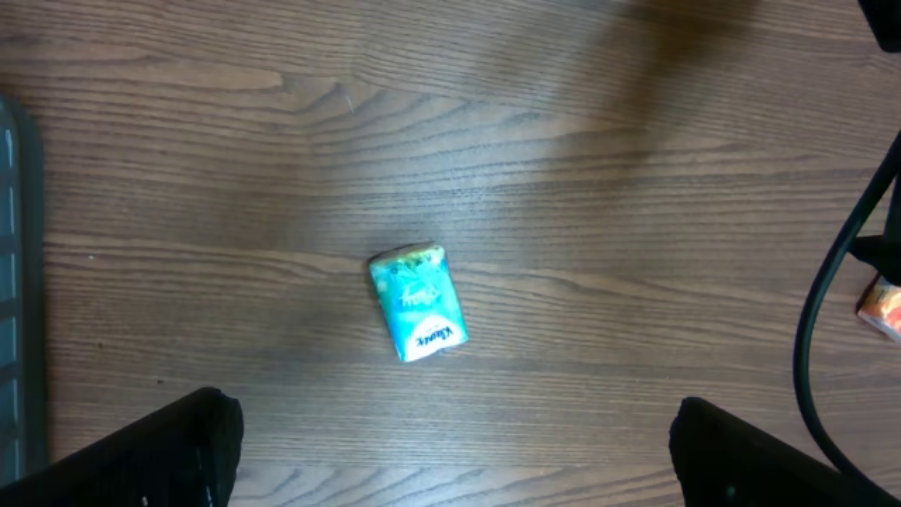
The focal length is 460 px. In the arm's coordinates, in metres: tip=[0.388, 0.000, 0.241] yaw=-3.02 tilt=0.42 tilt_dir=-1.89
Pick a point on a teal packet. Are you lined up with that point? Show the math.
Teal packet: pixel (411, 275)
Going straight down, the gripper lands at: (390, 281)
Gap right in the picture ≈ 0.014 m
Gap up in the picture ≈ 0.003 m
Picture right, in the arm's axes = (cos(yaw), sin(yaw)) = (cos(-3.02), sin(-3.02)) = (-0.993, -0.121)
Picture up, in the arm's axes = (-sin(yaw), cos(yaw)) = (0.121, -0.993)
Move = gap right · picture right + gap up · picture up = 0.014 · (-0.993, -0.121) + 0.003 · (0.121, -0.993) = (-0.014, -0.005) m
Goal = tip + move = (0.388, 0.000) + (-0.014, -0.005) = (0.374, -0.005) m
Distance to move = √((-0.014)² + (-0.005)²) = 0.015 m
Lined up (within 0.02 m)? 0.015 < 0.02, so yes
